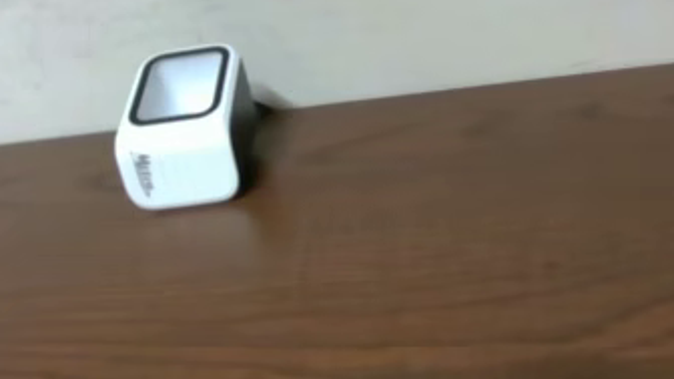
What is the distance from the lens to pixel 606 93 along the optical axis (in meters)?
0.54

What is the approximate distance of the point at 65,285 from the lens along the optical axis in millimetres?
453

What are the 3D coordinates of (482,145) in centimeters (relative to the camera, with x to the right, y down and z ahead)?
(11.5, -3.5, 50.1)

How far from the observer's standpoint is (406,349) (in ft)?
1.10

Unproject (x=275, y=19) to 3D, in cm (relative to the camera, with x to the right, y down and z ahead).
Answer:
(-5.1, -15.0, 58.4)

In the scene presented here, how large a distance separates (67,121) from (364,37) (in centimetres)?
31.1

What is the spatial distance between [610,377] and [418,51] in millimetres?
362

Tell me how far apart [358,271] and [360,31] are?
26.0cm

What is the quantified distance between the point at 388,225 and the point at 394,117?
0.545 ft

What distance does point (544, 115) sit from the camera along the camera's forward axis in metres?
0.52

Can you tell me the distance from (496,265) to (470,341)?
6.3 centimetres

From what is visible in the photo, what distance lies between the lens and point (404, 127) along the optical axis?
0.56 metres

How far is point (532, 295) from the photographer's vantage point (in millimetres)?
348

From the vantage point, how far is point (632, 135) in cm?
47.0

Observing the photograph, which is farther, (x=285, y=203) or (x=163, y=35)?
(x=163, y=35)

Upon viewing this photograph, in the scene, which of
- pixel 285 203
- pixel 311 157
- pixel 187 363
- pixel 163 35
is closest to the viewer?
pixel 187 363

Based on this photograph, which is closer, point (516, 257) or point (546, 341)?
point (546, 341)

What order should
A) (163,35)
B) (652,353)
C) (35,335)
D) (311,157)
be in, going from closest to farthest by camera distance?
1. (652,353)
2. (35,335)
3. (311,157)
4. (163,35)

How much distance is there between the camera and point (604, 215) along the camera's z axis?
394 millimetres

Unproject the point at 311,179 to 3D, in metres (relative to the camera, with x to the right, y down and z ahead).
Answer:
(-0.017, -0.008, 0.510)

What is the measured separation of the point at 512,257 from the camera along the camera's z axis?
37.9 cm

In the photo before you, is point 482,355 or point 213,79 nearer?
point 482,355

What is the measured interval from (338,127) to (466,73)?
12.6 centimetres
